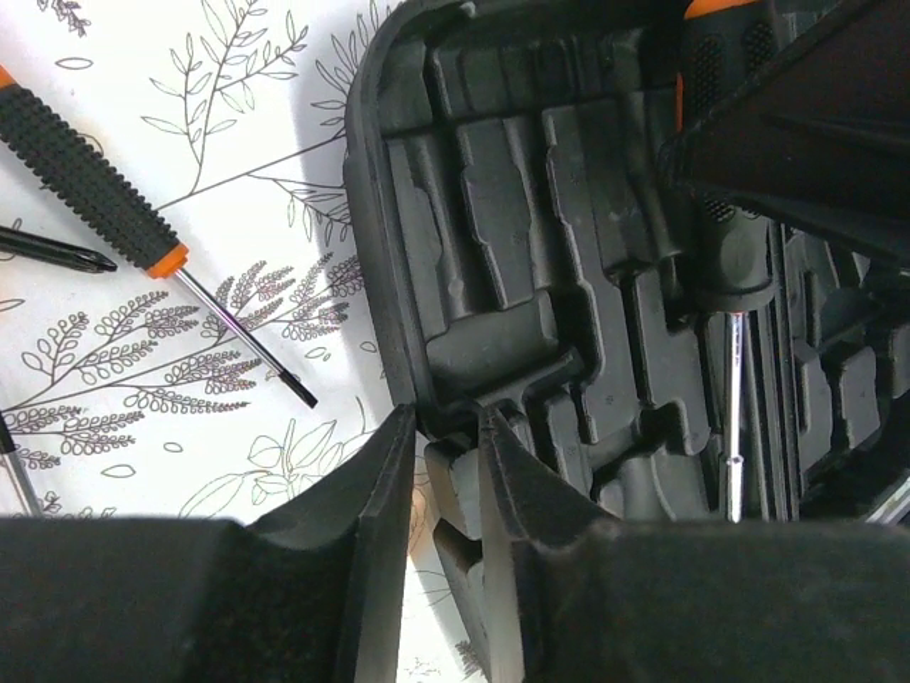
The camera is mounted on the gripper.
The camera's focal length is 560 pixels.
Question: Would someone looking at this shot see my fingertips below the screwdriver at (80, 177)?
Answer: yes

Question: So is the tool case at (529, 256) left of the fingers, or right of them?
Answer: right

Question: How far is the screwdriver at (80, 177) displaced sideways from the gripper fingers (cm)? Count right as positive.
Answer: -7.7

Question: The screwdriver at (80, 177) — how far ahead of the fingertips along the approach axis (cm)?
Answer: 2.1

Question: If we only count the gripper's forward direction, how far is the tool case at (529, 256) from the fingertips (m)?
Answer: 0.047

